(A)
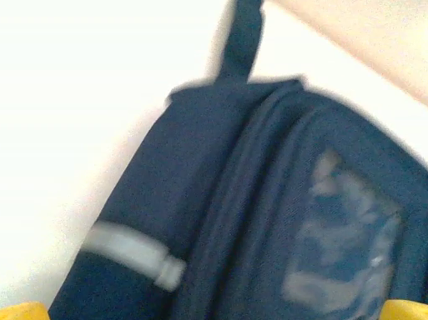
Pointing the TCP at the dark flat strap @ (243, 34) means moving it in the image up.
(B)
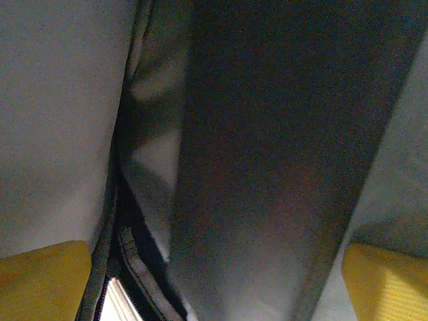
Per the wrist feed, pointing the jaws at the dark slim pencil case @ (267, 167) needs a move up.
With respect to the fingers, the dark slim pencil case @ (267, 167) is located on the right.
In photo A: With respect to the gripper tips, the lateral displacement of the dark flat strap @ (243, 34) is 2 centimetres right.
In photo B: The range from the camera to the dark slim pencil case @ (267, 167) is 11 centimetres.
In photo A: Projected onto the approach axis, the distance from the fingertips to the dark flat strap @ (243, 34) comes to 22 centimetres.
